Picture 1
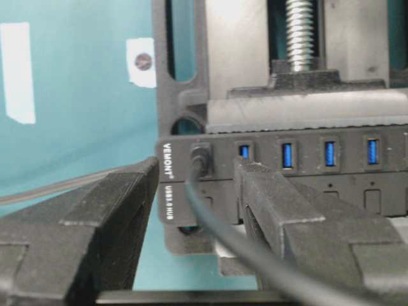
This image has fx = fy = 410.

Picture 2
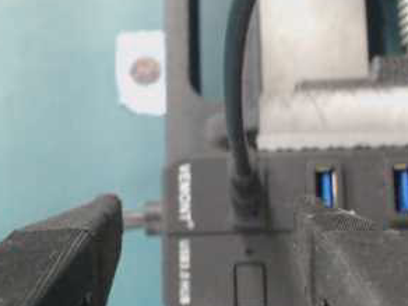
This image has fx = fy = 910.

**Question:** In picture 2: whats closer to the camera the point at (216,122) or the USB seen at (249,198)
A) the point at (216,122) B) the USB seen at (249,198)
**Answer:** B)

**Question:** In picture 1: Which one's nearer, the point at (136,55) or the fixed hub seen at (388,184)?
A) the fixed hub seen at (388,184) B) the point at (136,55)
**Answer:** A)

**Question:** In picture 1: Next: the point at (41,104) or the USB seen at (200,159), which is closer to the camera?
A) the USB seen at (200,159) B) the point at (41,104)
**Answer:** A)

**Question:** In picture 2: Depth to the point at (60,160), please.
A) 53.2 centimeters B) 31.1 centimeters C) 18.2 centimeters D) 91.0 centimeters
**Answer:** B)

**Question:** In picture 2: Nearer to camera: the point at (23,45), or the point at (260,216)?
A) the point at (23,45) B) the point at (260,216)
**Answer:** B)

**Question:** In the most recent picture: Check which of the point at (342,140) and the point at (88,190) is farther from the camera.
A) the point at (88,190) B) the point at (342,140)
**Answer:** A)

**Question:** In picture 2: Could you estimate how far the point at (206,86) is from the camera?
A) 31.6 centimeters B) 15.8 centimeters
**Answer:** A)

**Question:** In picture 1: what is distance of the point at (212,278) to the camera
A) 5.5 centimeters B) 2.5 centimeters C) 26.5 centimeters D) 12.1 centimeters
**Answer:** C)

